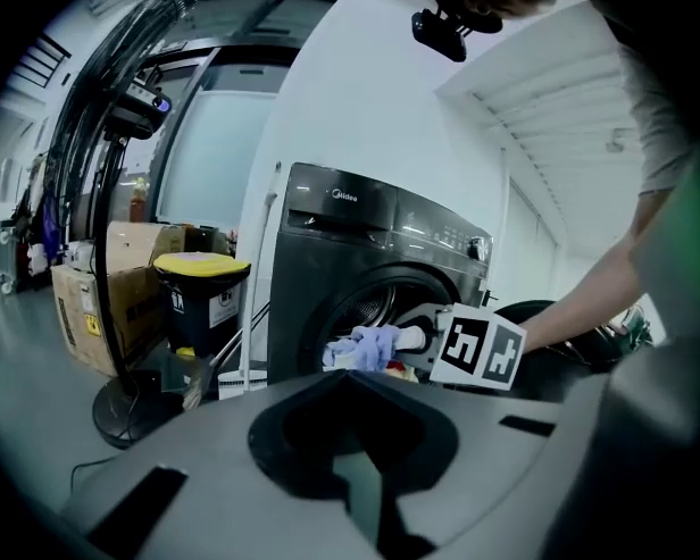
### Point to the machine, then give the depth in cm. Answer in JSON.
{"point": [358, 251], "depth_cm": 31.8}

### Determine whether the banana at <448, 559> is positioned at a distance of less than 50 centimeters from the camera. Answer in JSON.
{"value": null}

